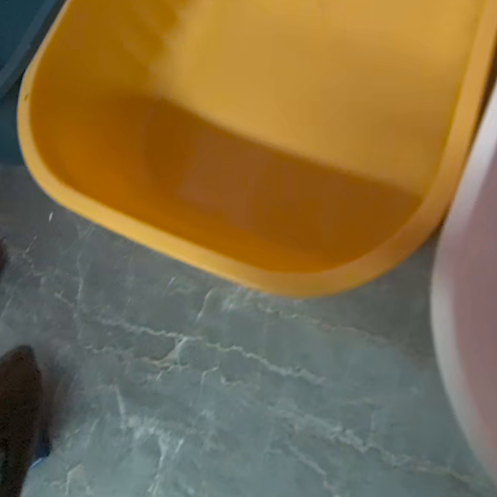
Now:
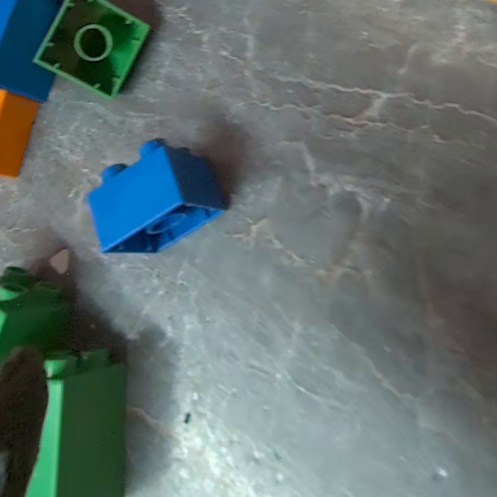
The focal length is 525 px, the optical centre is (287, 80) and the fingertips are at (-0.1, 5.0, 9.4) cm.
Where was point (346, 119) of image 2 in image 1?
[153, 362]
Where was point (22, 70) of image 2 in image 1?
out of view
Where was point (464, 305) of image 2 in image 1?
out of view
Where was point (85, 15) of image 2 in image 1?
out of view
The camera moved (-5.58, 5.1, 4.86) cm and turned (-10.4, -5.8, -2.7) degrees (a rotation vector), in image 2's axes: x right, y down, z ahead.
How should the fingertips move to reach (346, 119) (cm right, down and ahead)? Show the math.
In image 1: (153, 362)
Lens distortion: small
Without the rotation = (153, 362) rotated by (10.4, 5.8, 2.7) degrees = (206, 240)
Parallax in x = 206 - 346 = -140 px
Pixels from centre = 206 - 287 = -81 px
Depth = (focal length · move right - pixels from centre · move ahead) / parallax = (525 · (-5.58) - (-81) · 4.86) / (-140) = (-2929.5 - (-393.66)) / (-140) = -2535.84 / (-140) = 18.1 cm
Right of the camera = (x - centre x) · depth / focal length = (346 - 287) · 18.1 / 525 = 2.0 cm
Down from the camera = (y - centre y) · depth / focal length = (119 - 80) · 18.1 / 525 = 1.3 cm
From the fingertips = (right, down, depth) - fingertips = (2.0, 1.3, 18.1) - (-0.1, 5.0, 9.4) = (2.1, -3.7, 8.7) cm
Between the fingers? no
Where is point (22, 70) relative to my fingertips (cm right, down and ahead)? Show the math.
In image 1: out of view, so can't triangulate
Depth by eye ≈ 21.5 cm
Right of the camera = (x - centre x) · depth / focal length = (22 - 287) · 21.5 / 525 = -10.9 cm
Down from the camera = (y - centre y) · depth / focal length = (70 - 80) · 21.5 / 525 = -0.4 cm
From the fingertips = (right, down, depth) - fingertips = (-10.9, -0.4, 21.5) - (-0.1, 5.0, 9.4) = (-10.8, -5.4, 12.1) cm
Between the fingers? no
